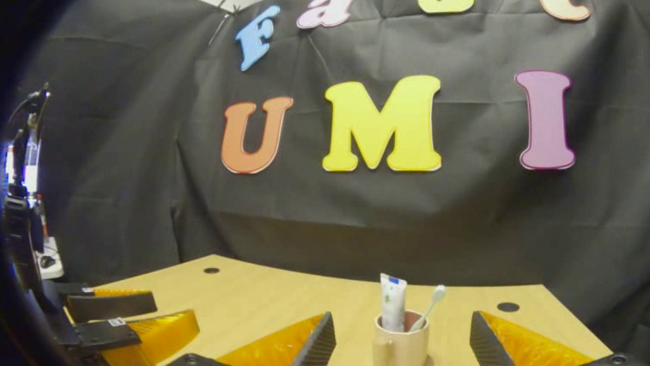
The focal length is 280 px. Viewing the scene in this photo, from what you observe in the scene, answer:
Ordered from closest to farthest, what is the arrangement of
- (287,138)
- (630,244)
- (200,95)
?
(630,244)
(287,138)
(200,95)

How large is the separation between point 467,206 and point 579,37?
69.4 centimetres

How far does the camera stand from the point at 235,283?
741mm

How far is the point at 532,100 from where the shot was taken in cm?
51.8

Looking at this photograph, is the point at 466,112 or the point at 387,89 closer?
the point at 466,112

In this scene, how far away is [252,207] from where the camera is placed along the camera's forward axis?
100.2 cm

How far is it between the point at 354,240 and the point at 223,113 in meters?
0.84

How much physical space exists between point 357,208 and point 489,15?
0.83 meters

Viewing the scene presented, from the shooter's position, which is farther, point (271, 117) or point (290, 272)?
point (271, 117)

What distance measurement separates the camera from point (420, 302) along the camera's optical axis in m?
0.56

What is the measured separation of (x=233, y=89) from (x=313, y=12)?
49.8 centimetres

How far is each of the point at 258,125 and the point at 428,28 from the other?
72.1cm

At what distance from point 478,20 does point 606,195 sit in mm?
722

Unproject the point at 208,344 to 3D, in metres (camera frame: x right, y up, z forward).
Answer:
(-0.231, -0.297, 0.372)

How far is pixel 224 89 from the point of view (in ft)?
3.84

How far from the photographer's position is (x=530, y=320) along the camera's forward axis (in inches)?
14.13

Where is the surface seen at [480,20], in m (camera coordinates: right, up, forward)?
(0.439, 0.612, 0.642)

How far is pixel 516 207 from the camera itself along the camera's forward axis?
1.858 ft

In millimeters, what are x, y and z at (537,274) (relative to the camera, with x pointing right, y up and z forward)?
(538, -280, 533)

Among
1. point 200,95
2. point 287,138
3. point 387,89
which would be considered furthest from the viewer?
point 200,95

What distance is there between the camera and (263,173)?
992 millimetres

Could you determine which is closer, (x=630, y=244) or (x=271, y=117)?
(x=630, y=244)

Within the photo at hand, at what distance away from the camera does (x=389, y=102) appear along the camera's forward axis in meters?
0.77
